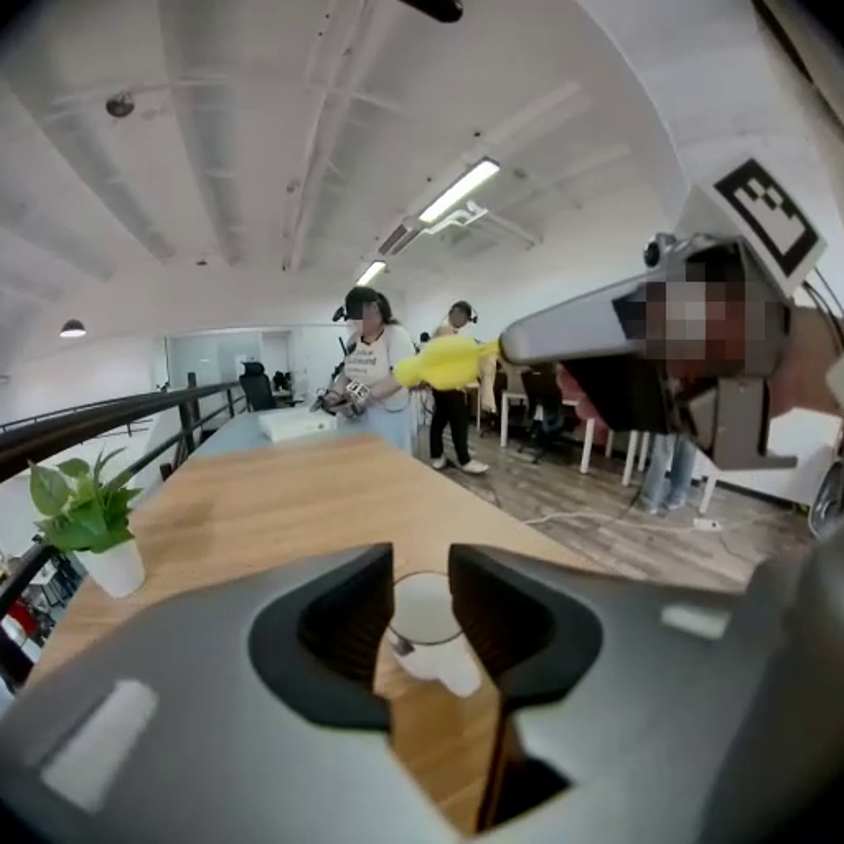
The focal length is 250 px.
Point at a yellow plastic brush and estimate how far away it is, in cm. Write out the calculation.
Location: (449, 361)
Opposite edges: (446, 337), (446, 388)
Span in the image = 388 − 337 = 51 px
Physical span ≈ 3.1 cm
Distance = focal length × physical span ÷ span in the image = 250 × 3.1 ÷ 51 = 15.2 cm
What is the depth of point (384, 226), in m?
3.313
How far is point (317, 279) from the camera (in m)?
4.633
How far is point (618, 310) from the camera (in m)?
0.088
